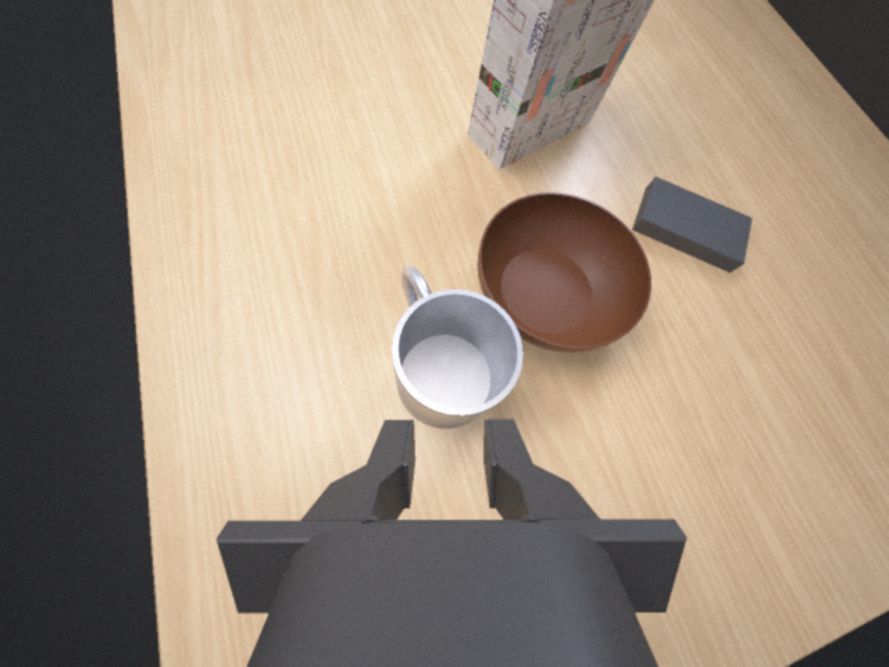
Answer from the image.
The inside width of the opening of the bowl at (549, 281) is 14.3 cm.
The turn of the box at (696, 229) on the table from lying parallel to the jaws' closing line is 25 degrees.
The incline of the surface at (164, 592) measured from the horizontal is 2 degrees.
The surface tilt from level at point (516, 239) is 42 degrees.
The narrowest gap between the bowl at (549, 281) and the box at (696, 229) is 5.6 cm.
